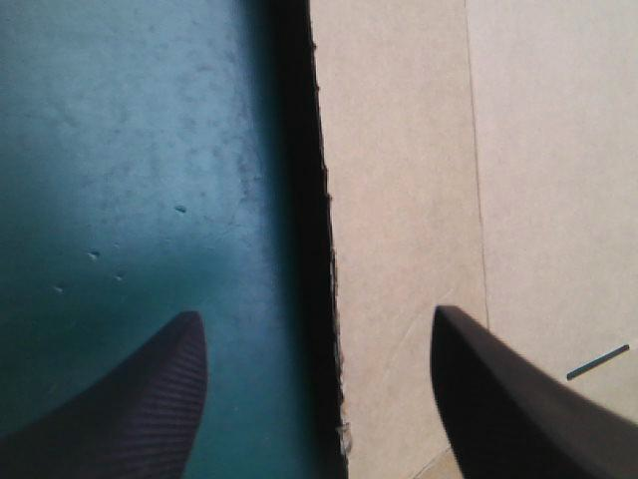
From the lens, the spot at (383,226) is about 19.5 centimeters away.
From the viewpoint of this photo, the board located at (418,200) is 20.8 centimeters away.
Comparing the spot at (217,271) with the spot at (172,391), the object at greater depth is the spot at (217,271).
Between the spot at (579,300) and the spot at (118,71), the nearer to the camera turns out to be the spot at (118,71).
